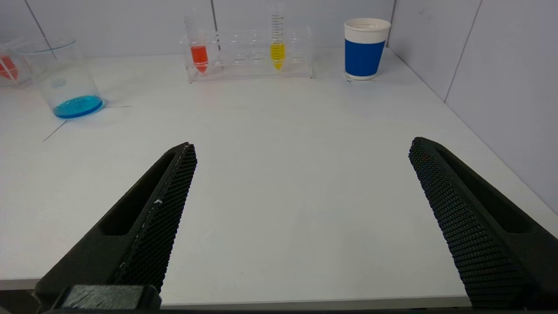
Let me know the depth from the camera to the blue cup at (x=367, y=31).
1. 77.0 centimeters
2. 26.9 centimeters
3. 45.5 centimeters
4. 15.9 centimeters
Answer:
3
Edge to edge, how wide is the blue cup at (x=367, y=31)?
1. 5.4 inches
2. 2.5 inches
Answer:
2
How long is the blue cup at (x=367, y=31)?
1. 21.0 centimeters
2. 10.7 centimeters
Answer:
2
